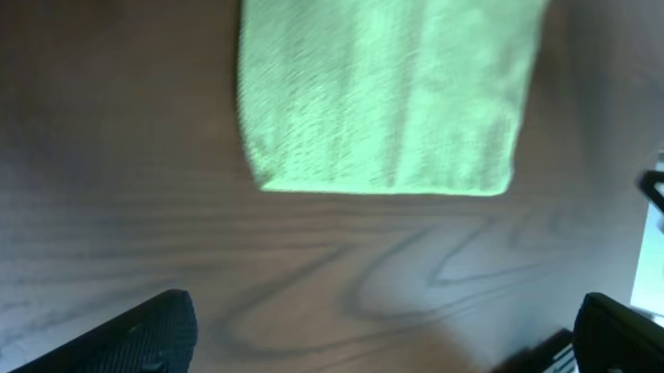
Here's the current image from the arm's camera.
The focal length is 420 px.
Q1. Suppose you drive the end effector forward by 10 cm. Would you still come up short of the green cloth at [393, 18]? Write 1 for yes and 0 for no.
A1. 1

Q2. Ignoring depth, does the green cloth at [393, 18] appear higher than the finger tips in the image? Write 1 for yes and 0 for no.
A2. 1

